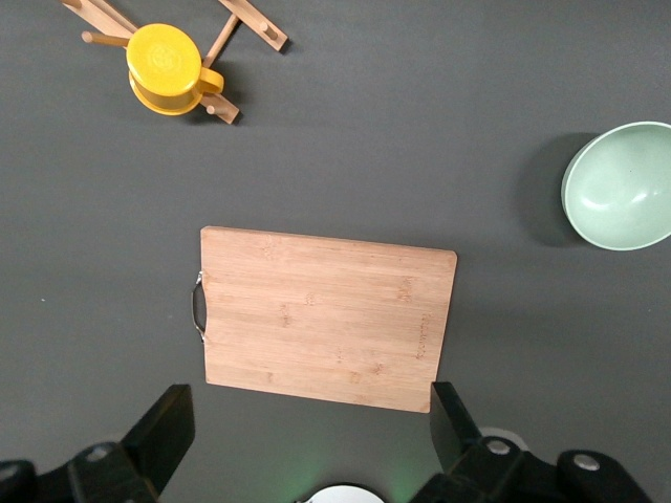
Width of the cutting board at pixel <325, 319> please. 32.5 centimeters
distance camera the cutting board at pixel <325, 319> 54.9 centimeters
